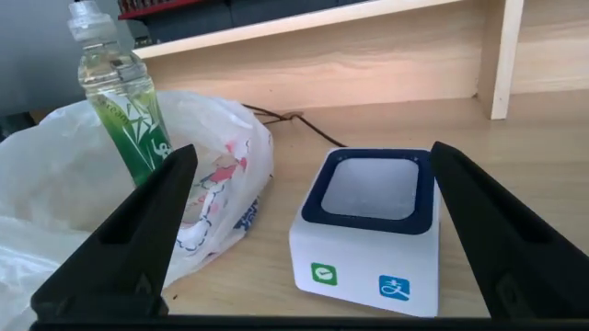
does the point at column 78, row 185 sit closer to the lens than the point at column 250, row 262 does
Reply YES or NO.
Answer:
NO
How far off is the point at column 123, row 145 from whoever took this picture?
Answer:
Around 33.0 cm
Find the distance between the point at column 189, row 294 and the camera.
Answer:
Around 25.0 cm
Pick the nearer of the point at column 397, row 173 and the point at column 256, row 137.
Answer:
The point at column 397, row 173
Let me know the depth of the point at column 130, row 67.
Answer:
Around 31.5 cm
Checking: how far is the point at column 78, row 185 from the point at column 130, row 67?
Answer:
Around 16.9 cm
